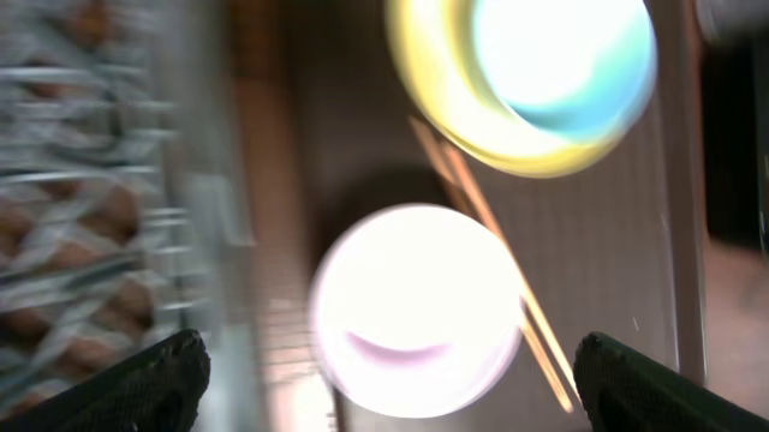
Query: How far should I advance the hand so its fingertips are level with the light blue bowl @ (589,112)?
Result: Approximately 19.5 centimeters.
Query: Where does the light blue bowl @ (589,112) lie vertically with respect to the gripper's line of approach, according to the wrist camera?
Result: Nudge it 2.1 centimeters up.
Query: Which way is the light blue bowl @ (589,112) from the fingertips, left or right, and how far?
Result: Probably 13.6 centimeters to the right.
